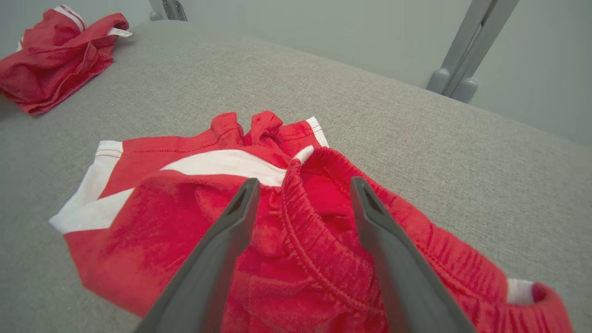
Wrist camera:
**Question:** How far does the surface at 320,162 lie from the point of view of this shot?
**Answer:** Looks like 154 millimeters.

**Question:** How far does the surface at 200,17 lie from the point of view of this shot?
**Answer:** Looks like 857 millimeters.

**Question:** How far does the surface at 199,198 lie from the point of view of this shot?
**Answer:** Looks like 134 millimeters.

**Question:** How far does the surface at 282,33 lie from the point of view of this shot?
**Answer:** Looks like 714 millimeters.

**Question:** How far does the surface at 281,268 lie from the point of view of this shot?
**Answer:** Looks like 103 millimeters.

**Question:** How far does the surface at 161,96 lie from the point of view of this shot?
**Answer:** Looks like 267 millimeters.

